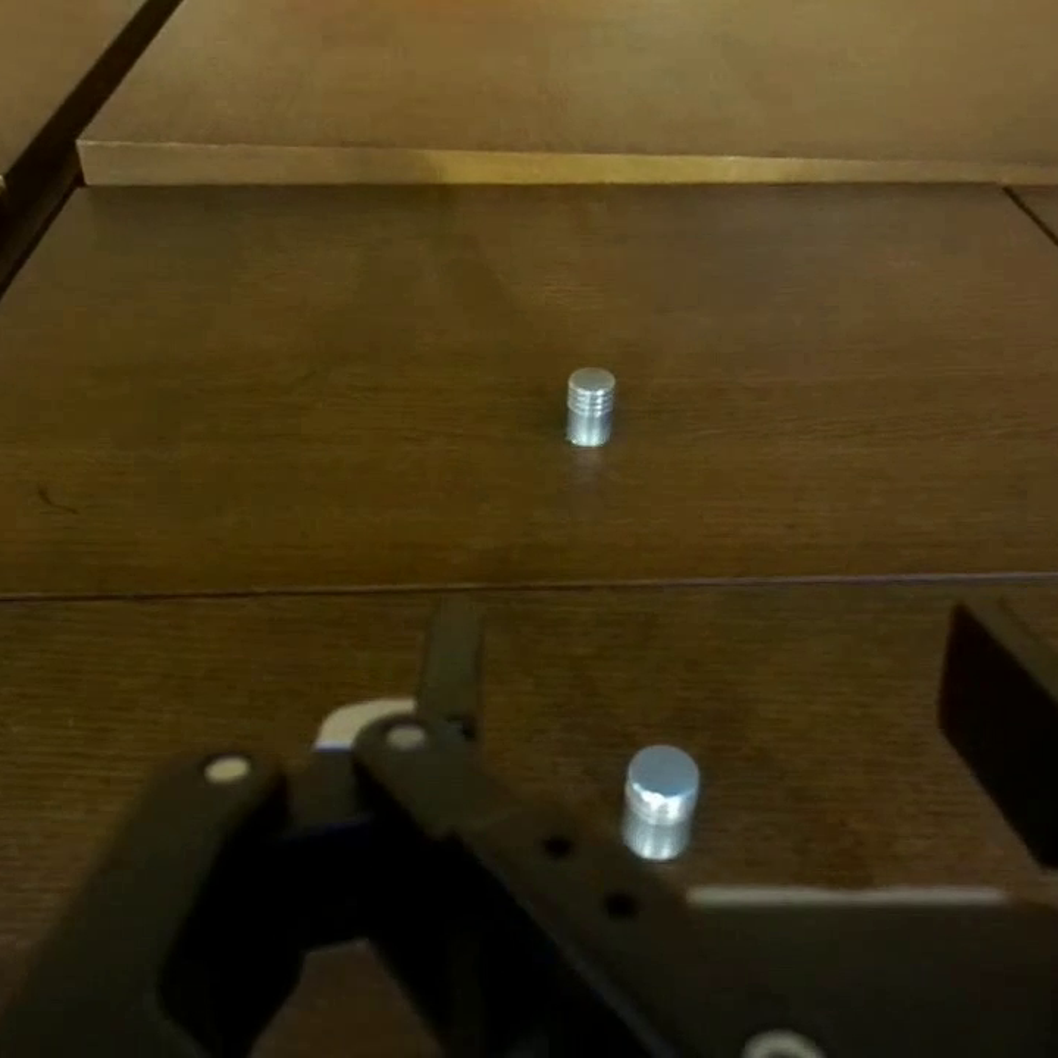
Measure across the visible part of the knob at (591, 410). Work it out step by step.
True size ≈ 2.0 cm
Opposite edges: (591, 368), (591, 447)
Size in pixels = 447 - 368 = 79 px
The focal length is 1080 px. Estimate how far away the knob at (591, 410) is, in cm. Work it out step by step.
Distance from the camera = focal length * true size / size in pixels = 1080 * 2.0 / 79 = 27.3 cm
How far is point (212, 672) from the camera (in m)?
0.218
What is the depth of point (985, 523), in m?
0.258
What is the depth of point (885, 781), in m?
0.200
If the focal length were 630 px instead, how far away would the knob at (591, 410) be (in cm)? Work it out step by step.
Distance from the camera = focal length * true size / size in pixels = 630 * 2.0 / 79 = 15.9 cm
